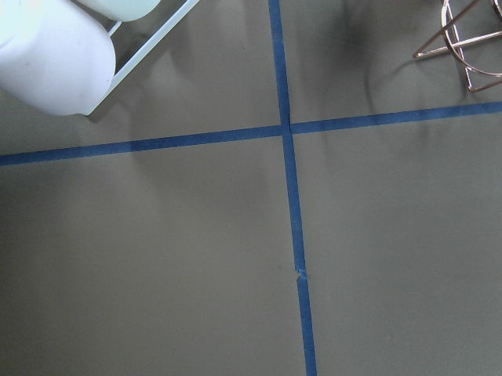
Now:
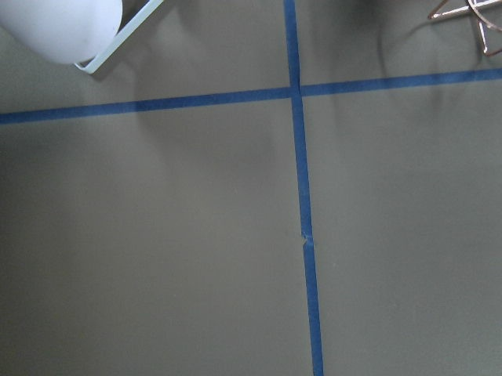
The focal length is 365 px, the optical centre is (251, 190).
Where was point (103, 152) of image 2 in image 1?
[100, 191]
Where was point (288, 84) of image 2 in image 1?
[279, 123]
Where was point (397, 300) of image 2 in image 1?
[391, 332]
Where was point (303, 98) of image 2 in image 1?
[294, 136]
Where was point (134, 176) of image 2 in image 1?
[130, 214]
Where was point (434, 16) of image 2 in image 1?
[418, 54]
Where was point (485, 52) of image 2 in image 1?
[469, 88]
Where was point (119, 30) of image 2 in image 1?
[114, 76]
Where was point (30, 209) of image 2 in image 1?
[29, 248]
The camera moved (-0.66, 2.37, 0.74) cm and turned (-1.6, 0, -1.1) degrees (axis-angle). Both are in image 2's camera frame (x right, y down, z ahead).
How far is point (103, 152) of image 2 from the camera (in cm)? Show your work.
Same point in image 1: (100, 191)
Lens distortion: small
Without the rotation = (100, 191) rotated by (1.6, 0, 1.1) degrees = (100, 178)
Parallax in y = 178 - 152 = 26 px
Pixels from centre = 178 - 190 = -12 px
Depth = (focal length * move down - pixels from centre * move ahead) / parallax = (365 * 2.37 - (-12) * 0.74) / 26 = (865.05 - (-8.88)) / 26 = 873.93 / 26 = 33.6 cm
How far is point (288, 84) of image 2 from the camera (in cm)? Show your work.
Same point in image 1: (279, 123)
Lens distortion: small
Without the rotation = (279, 123) rotated by (1.6, 0, 1.1) degrees = (281, 113)
Parallax in y = 113 - 84 = 29 px
Pixels from centre = 113 - 190 = -77 px
Depth = (focal length * move down - pixels from centre * move ahead) / parallax = (365 * 2.37 - (-77) * 0.74) / 29 = (865.05 - (-56.98)) / 29 = 922.03 / 29 = 31.8 cm
